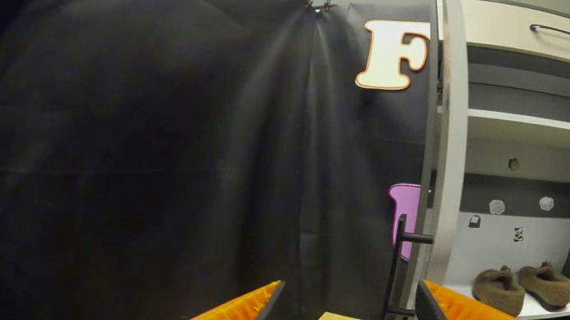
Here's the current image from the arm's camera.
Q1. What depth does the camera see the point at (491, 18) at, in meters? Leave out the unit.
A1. 0.321

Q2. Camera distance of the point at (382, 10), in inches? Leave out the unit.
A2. 30.5

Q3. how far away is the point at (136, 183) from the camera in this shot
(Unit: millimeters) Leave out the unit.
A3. 362

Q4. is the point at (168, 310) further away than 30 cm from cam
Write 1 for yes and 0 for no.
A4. 1

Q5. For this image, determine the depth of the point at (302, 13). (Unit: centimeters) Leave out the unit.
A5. 77.5

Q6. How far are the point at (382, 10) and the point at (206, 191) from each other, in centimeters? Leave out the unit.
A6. 89.4

